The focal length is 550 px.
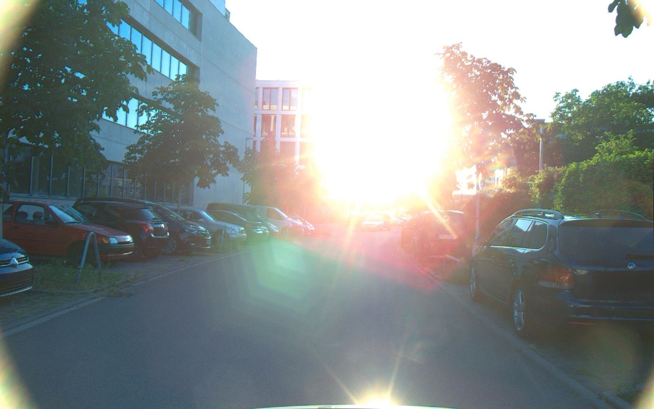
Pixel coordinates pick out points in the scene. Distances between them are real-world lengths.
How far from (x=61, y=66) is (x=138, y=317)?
4.75 metres

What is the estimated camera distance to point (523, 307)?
6588 millimetres

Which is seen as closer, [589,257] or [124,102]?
[589,257]

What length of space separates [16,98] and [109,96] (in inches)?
79.1

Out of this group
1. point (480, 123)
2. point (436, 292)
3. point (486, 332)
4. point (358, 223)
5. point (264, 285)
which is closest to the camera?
point (486, 332)

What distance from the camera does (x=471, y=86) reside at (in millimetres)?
12372

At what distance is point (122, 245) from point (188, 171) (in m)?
6.88

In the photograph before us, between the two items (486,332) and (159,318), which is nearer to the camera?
(486,332)

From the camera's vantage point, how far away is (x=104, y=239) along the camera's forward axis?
12207mm

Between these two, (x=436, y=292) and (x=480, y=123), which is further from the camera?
(x=480, y=123)

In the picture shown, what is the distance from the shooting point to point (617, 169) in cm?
1290

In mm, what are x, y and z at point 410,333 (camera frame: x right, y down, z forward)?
(974, 1563, 6811)

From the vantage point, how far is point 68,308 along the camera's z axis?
26.6ft

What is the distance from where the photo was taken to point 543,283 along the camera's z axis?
607 cm

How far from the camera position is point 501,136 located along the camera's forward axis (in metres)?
11.9

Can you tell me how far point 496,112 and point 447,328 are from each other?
6689mm

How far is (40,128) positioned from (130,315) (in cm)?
460

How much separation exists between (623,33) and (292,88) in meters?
70.6

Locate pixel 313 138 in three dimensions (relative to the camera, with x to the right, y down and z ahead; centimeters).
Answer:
(-247, -783, 7246)

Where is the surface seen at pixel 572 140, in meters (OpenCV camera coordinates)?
(12.44, -2.99, 28.51)

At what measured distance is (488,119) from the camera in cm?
1272

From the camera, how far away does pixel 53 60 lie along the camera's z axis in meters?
9.86

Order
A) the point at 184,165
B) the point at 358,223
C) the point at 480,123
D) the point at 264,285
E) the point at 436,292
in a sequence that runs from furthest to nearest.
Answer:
the point at 358,223 → the point at 184,165 → the point at 480,123 → the point at 264,285 → the point at 436,292
